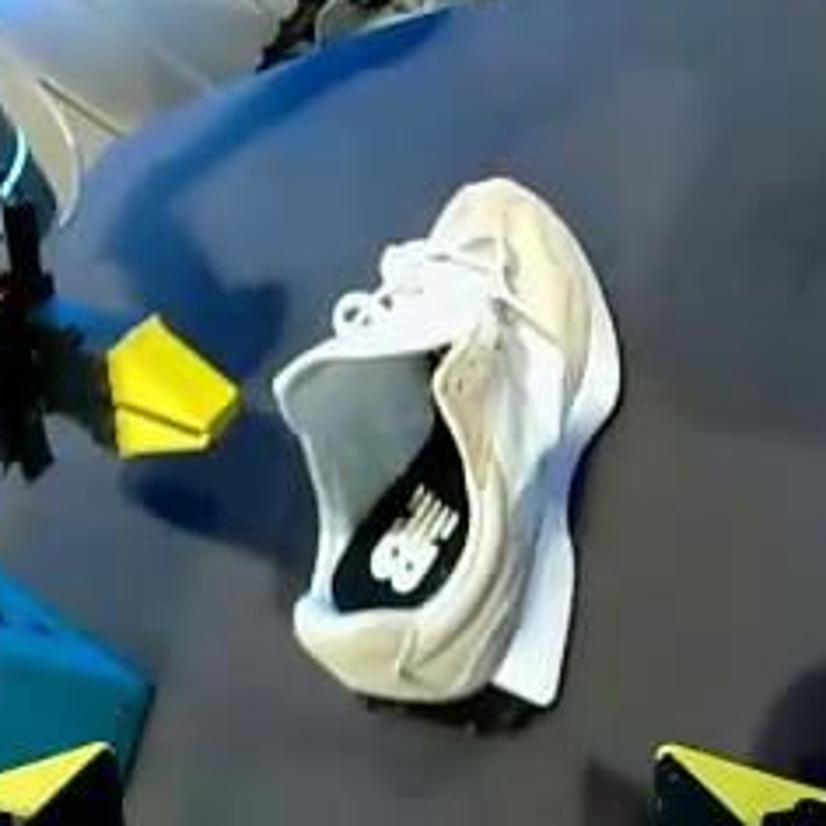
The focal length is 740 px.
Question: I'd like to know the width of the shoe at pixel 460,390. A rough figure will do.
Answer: 134 millimeters

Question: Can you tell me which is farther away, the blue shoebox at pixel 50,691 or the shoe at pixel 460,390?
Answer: the blue shoebox

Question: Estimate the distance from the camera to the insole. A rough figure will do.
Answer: 317 millimeters

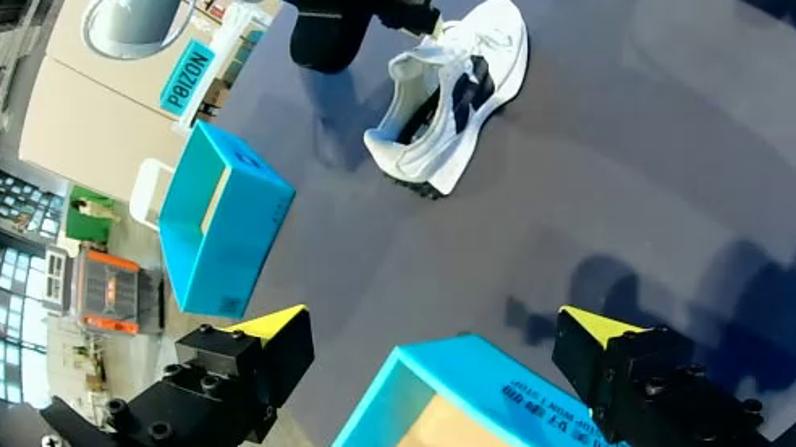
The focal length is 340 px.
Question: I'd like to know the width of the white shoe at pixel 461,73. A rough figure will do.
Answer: 132 millimeters

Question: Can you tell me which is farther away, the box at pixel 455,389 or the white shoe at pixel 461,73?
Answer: the white shoe

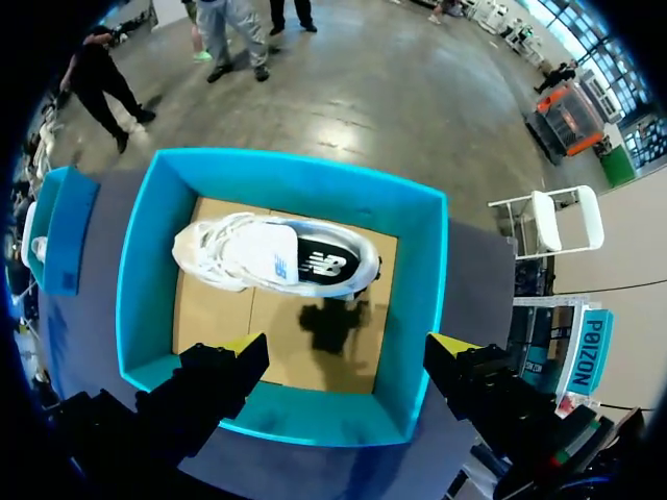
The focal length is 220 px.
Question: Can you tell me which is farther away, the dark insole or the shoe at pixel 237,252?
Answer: the dark insole

